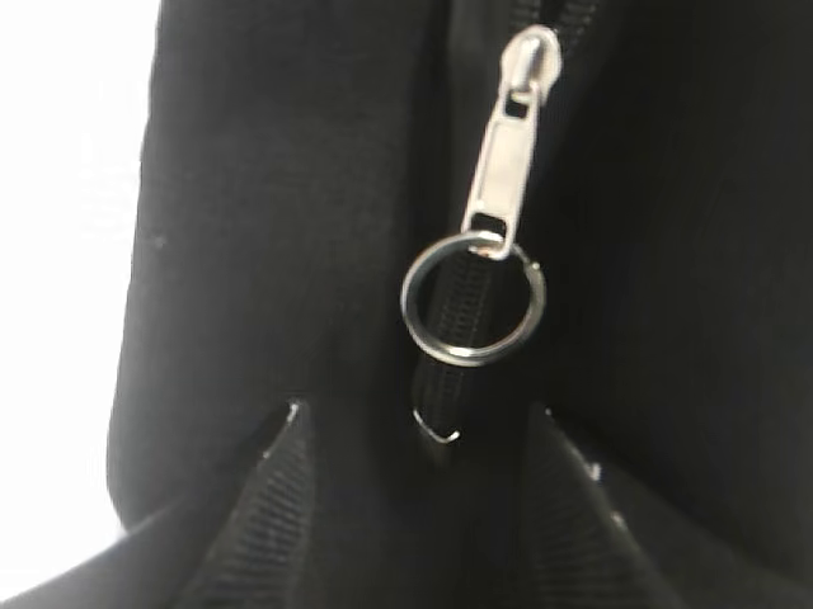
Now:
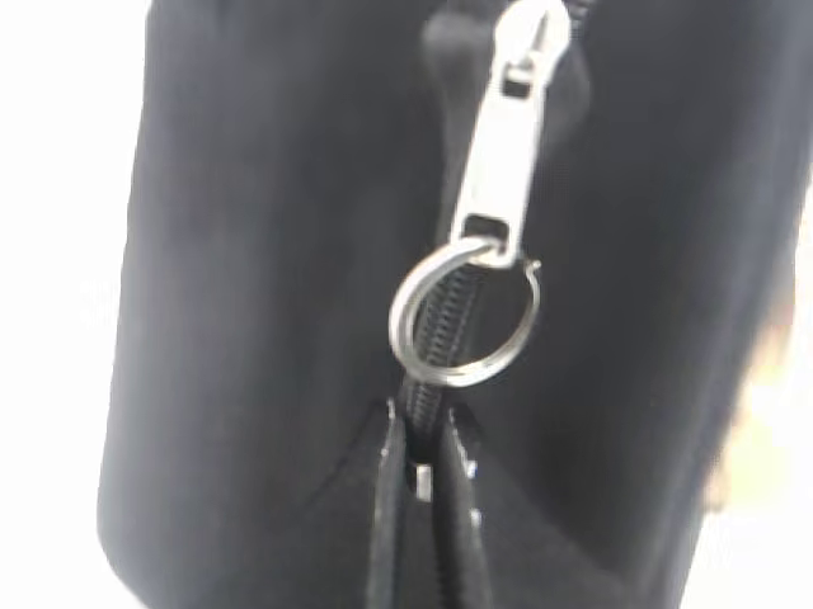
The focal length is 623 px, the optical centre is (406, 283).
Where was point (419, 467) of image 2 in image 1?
moved
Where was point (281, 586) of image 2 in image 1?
on the gripper
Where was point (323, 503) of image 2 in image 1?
on the gripper
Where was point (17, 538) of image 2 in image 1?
[17, 495]
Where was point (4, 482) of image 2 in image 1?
[5, 433]
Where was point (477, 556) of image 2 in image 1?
on the gripper
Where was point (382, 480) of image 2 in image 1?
on the gripper
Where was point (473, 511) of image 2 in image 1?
on the gripper
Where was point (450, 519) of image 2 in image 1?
on the gripper
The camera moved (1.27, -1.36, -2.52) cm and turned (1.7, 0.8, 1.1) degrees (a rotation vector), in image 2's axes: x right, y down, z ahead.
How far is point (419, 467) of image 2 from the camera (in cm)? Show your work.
Match in image 1: it moved, so can't triangulate
Estimated depth ≈ 10.9 cm
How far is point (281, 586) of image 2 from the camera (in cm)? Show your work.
Match in image 1: it moves with the camera, so can't triangulate
Estimated depth ≈ 6.4 cm
